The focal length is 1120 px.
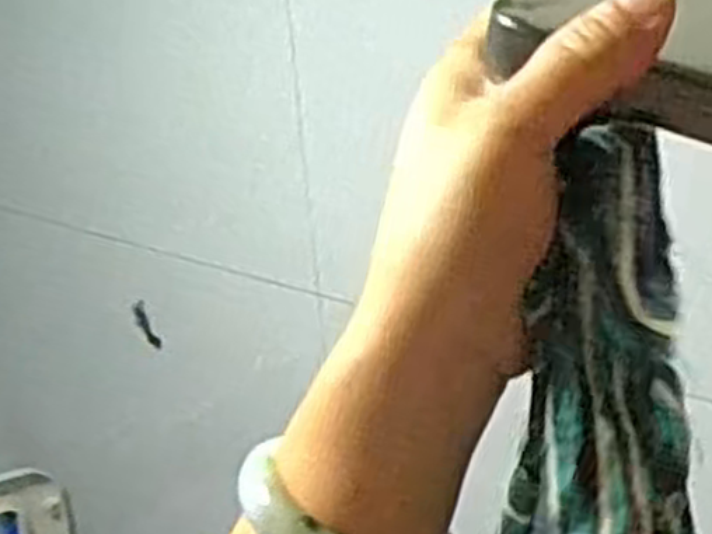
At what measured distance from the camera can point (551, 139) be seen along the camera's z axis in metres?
0.298

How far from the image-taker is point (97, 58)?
1733mm

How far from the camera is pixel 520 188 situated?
0.298 metres

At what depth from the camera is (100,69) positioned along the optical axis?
1.750 metres

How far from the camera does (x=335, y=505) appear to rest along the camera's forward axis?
0.313 meters

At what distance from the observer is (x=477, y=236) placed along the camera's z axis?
298 mm

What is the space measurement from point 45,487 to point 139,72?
658 mm

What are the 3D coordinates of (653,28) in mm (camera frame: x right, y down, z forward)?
(79, -63, 295)

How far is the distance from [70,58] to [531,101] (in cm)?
147.4

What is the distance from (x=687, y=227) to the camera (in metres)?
1.203

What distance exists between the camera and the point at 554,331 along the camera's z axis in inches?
12.09

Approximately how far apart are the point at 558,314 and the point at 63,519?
164.0 centimetres

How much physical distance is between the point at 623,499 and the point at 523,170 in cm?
9.2

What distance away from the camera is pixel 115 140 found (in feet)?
5.603

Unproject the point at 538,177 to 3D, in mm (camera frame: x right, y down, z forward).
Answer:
(49, -24, 299)

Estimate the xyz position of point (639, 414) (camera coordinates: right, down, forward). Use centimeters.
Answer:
(7.8, 4.0, 29.9)

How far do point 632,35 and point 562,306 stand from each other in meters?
0.075
